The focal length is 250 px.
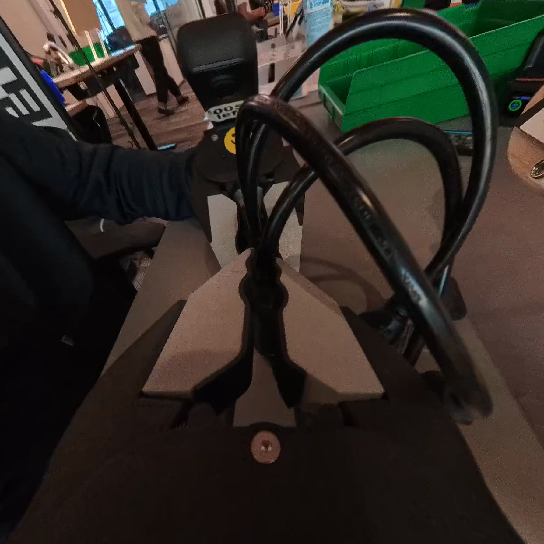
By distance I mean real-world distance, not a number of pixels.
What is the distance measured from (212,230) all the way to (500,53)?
45.5cm

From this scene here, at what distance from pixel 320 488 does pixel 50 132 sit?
1.631ft

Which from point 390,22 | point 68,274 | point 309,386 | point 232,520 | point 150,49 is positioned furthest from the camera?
point 150,49

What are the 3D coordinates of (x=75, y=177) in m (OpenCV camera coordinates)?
(-0.284, -0.136, 0.350)

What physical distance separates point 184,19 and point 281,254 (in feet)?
20.984

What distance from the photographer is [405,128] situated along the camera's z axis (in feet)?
0.331

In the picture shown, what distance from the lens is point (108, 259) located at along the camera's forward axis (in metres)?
0.494

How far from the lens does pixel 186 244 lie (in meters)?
0.347

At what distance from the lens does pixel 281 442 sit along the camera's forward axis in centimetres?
5.0

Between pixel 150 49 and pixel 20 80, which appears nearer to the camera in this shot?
pixel 20 80

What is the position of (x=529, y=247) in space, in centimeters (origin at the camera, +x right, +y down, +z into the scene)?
(23.5, -2.2, 23.2)

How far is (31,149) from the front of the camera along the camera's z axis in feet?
1.038

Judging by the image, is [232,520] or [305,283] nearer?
[232,520]

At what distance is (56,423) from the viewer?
279 mm

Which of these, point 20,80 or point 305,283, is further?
point 20,80

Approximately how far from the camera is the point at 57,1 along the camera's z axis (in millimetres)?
1518

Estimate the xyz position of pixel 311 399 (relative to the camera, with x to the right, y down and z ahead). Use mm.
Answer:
(11, 35, 67)

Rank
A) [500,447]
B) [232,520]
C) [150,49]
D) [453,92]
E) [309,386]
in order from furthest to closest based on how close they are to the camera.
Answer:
1. [150,49]
2. [453,92]
3. [500,447]
4. [309,386]
5. [232,520]

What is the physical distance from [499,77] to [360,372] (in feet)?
1.707

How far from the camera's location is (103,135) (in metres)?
1.725

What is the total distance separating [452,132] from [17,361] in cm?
61.7

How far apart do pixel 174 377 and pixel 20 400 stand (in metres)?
0.331

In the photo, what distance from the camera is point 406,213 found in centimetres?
29.4
